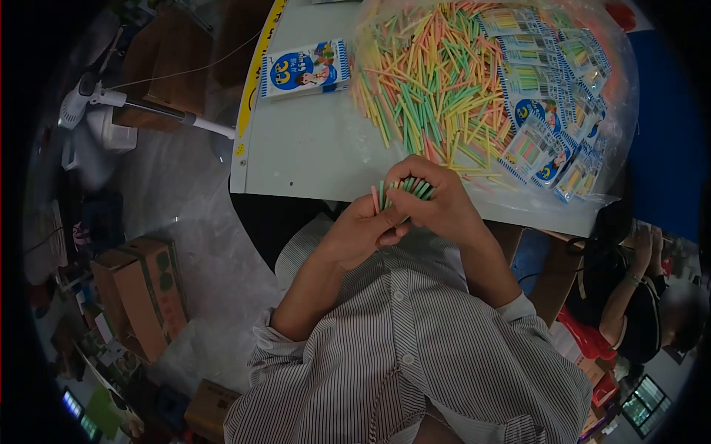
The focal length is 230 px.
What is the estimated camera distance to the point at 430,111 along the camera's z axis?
250 millimetres

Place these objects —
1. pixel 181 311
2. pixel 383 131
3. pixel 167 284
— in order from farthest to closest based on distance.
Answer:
pixel 181 311 → pixel 167 284 → pixel 383 131

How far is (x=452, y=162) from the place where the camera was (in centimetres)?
26.9

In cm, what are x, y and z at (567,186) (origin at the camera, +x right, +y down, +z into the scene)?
(34.9, -8.0, 28.5)

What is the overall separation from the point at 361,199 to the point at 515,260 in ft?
2.162

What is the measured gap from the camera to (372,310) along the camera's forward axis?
0.815ft

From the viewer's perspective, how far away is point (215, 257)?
95.7 cm

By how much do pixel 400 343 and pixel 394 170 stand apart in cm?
17.8

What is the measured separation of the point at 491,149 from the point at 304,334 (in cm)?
35.5

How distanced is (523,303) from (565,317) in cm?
90.8

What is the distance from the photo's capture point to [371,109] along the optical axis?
24.9 cm

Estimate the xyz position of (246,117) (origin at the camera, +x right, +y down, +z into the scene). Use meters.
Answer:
(-0.164, -0.149, 0.237)

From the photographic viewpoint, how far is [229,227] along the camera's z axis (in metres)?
0.944

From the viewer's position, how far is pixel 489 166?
27.2 centimetres

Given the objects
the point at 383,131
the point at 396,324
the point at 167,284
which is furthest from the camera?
the point at 167,284

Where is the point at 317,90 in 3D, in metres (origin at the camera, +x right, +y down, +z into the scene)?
(-0.066, -0.174, 0.236)

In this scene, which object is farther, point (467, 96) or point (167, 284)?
point (167, 284)

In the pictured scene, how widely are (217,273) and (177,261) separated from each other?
0.967 ft

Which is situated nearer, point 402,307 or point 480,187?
point 402,307

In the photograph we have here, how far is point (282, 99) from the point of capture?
23.6 centimetres

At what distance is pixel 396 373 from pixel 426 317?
0.243ft

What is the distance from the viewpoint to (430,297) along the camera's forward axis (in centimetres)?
26.2

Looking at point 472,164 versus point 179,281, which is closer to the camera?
point 472,164
